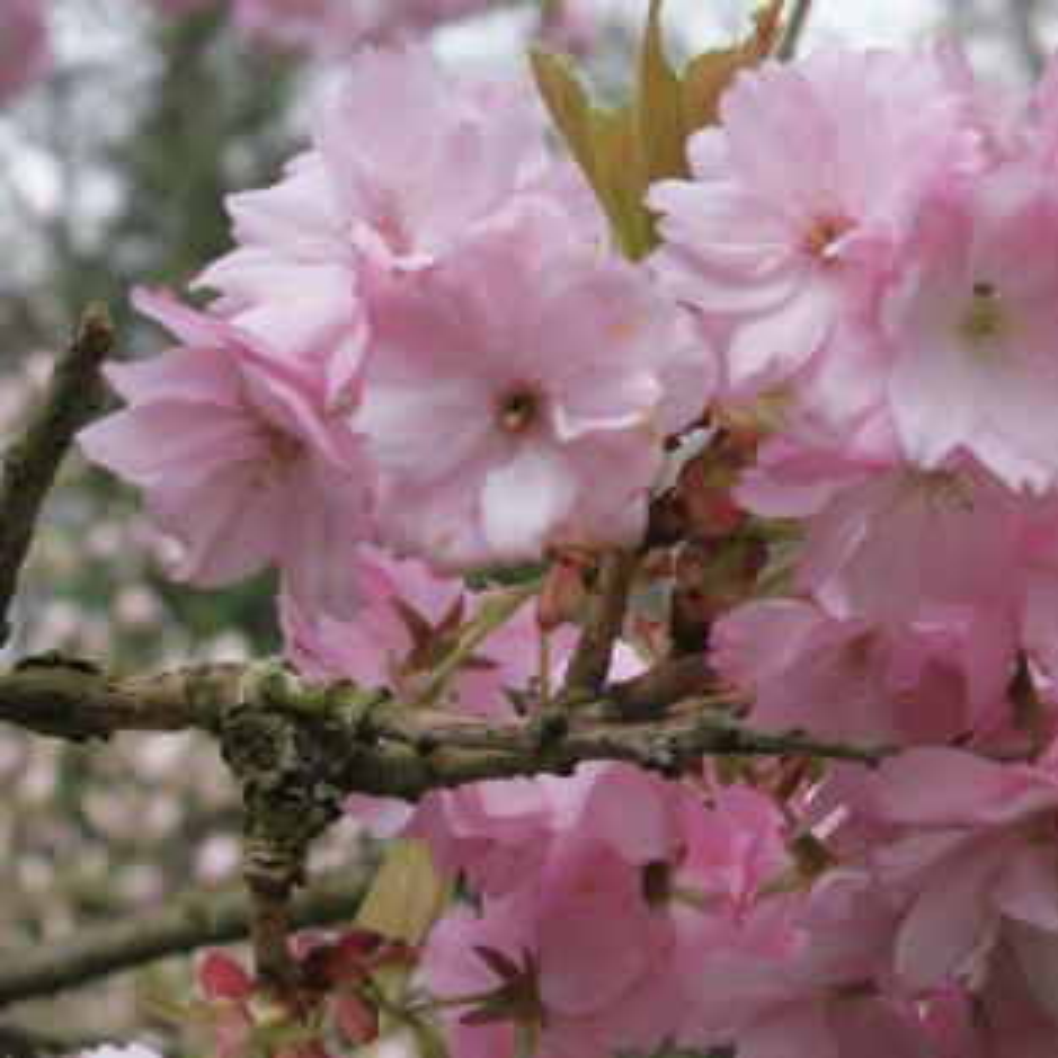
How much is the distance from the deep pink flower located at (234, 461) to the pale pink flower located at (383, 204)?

Around 3.6 cm.

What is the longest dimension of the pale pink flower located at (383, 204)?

Around 4.4 cm.

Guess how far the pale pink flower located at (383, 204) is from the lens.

Around 42.7 cm.

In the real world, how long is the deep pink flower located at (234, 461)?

Around 4.5 cm.

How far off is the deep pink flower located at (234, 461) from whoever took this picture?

Around 43.3 cm.

